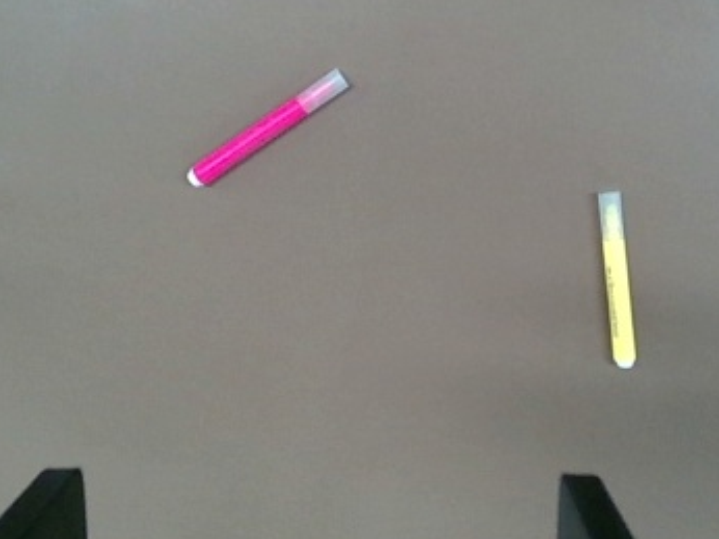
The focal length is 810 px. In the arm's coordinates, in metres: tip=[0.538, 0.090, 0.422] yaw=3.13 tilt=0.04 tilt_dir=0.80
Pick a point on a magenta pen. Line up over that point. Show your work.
Magenta pen: pixel (329, 86)
Where the gripper would land: (380, 193)
Offset right in the picture ~ -0.036 m
Offset up in the picture ~ 0.079 m
Picture right, in the arm's axes = (cos(yaw), sin(yaw)) = (cos(3.13), sin(3.13)) = (-1.000, 0.012)
Picture up, in the arm's axes = (-sin(yaw), cos(yaw)) = (-0.012, -1.000)
Move = offset right * picture right + offset up * picture up = -0.036 * (-1.000, 0.012) + 0.079 * (-0.012, -1.000) = (0.035, -0.079) m
Target = tip + move = (0.538, 0.090) + (0.035, -0.079) = (0.573, 0.011) m
Length of the move = sqrt(0.035**2 + (-0.079)**2) = 0.086 m
Lined up before the move (within 0.02 m)? 0.086 >= 0.02, so no
